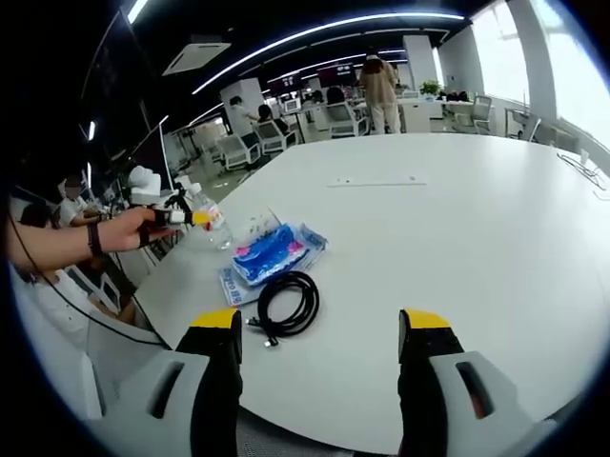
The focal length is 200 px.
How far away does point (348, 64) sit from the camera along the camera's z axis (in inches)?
98.69

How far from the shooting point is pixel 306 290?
0.937 ft

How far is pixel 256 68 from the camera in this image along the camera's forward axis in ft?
14.413

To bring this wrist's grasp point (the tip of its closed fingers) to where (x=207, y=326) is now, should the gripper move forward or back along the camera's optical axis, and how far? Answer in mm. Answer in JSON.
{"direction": "back", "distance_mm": 48}

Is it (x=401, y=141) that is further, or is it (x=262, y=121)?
(x=262, y=121)

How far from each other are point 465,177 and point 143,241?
2.634ft

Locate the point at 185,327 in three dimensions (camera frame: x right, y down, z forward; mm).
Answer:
(-246, 201, 284)

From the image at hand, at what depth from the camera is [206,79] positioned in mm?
3762

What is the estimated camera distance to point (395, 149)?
2.453 feet

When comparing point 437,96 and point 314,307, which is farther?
point 437,96

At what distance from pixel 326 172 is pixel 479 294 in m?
0.600

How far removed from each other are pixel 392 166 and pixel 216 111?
6.062 m

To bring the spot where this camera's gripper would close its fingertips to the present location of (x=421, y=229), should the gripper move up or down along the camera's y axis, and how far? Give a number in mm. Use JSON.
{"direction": "up", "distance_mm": 39}

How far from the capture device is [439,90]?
94.81 inches

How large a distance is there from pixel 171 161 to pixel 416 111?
582.5 cm

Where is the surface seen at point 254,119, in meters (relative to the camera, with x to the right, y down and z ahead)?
(-1.045, -1.785, 3.085)

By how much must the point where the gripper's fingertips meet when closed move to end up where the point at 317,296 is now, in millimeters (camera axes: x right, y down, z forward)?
(-7, 54, 150)

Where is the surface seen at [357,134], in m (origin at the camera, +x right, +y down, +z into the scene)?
(0.587, -1.187, 2.528)

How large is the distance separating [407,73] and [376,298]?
6111 mm

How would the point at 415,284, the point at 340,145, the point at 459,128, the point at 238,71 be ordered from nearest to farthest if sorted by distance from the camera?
the point at 415,284, the point at 340,145, the point at 459,128, the point at 238,71

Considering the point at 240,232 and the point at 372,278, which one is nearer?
the point at 372,278

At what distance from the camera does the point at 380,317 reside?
236 millimetres

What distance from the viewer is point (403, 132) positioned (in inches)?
102.97

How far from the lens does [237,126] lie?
329.8 cm

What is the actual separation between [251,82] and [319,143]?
5409mm

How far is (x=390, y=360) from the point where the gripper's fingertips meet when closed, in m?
0.144

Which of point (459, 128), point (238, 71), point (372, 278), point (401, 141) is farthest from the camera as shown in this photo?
point (238, 71)
